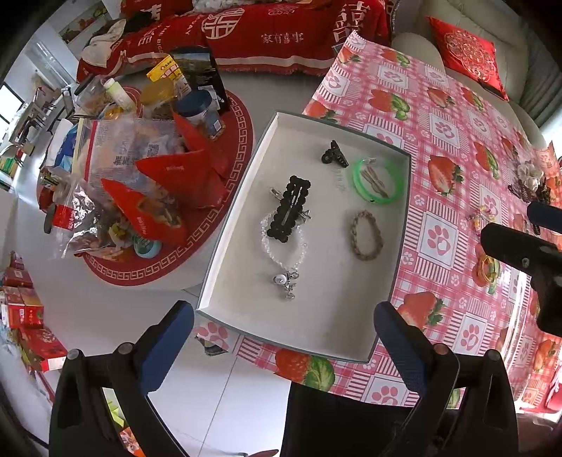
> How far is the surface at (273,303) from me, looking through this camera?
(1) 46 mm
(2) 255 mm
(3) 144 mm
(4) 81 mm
2
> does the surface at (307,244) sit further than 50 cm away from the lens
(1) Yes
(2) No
2
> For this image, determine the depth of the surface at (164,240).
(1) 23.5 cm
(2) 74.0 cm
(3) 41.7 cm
3
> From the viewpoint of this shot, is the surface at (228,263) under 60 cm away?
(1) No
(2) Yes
2
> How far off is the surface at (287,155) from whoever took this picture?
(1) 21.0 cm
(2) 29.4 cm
2
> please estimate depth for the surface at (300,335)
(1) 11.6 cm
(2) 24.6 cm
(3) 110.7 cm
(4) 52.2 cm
2
